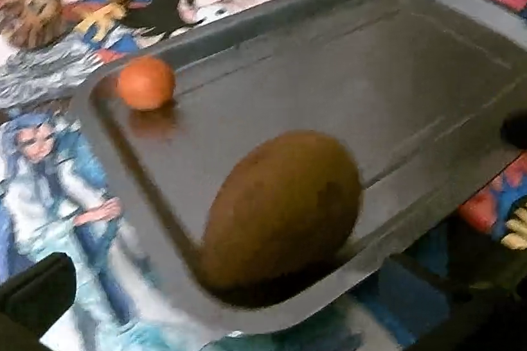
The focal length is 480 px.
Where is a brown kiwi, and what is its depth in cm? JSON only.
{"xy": [283, 211], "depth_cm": 16.4}
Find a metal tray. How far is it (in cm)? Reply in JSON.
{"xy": [384, 81], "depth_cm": 28.5}
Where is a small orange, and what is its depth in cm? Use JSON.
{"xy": [146, 81], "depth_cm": 26.6}
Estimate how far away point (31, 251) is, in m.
0.215
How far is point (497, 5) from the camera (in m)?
0.311
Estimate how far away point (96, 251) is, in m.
0.214
